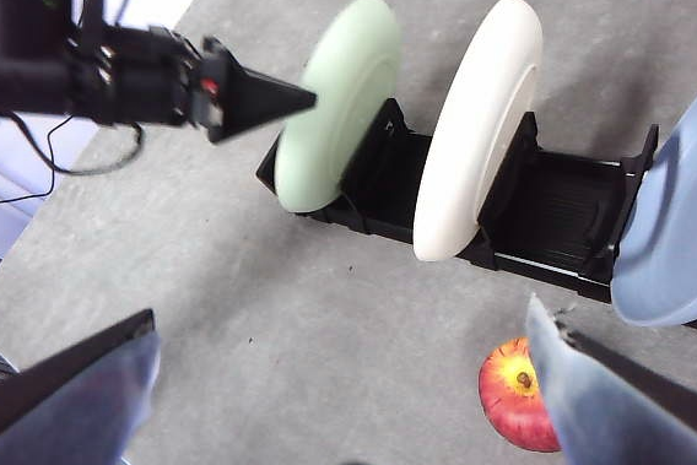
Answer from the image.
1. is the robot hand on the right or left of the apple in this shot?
left
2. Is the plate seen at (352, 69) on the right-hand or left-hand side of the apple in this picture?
left
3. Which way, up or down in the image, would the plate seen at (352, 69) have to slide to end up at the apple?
down
